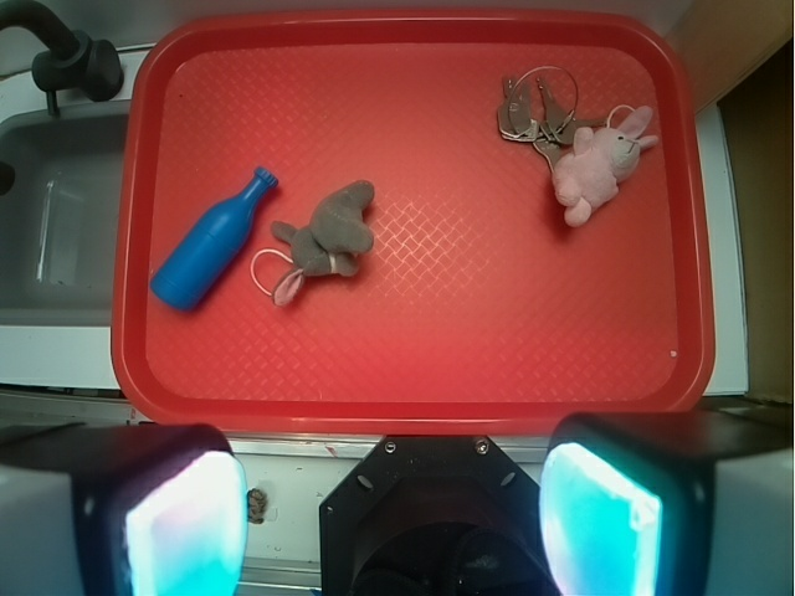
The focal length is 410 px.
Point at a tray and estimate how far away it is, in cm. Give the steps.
Location: (497, 323)
Opposite edges: (119, 222), (704, 222)
Span in the image = 704 − 119 = 585 px
Physical span ≈ 42.6 cm
Depth = focal length × physical span ÷ span in the image = 410 × 42.6 ÷ 585 = 29.9 cm
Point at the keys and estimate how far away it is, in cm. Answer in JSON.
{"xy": [518, 118], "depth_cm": 29.8}
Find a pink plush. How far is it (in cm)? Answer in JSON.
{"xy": [595, 164], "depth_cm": 25.8}
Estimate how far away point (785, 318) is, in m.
0.255
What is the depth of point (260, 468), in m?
0.291
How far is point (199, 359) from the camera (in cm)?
29.5
